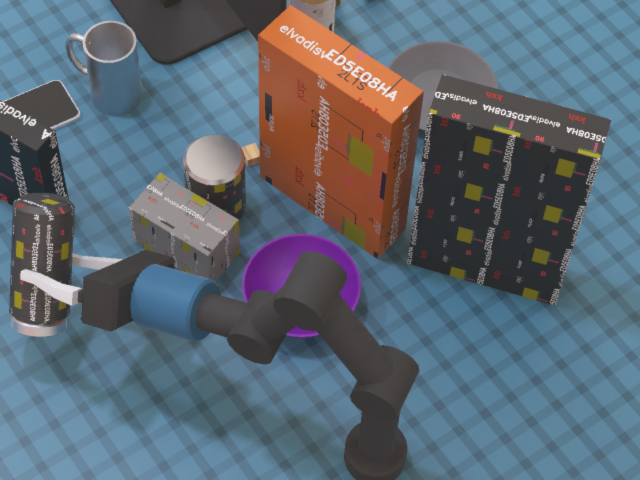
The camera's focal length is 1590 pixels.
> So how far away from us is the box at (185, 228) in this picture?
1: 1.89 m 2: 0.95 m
1: 1.89 m
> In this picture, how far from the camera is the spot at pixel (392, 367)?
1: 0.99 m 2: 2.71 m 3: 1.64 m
3: 1.64 m
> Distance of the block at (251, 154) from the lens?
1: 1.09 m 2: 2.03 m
2: 2.03 m
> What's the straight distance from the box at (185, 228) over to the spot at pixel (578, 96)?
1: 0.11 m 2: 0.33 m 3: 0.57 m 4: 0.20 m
3: 0.57 m
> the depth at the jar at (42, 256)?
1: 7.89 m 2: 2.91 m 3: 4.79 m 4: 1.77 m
4: 1.77 m
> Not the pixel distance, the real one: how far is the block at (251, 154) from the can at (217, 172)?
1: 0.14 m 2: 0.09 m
1: 0.14 m
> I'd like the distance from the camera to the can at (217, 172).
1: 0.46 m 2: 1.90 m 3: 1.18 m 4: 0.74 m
2: 1.90 m
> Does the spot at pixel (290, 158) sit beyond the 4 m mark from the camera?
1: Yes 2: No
2: No
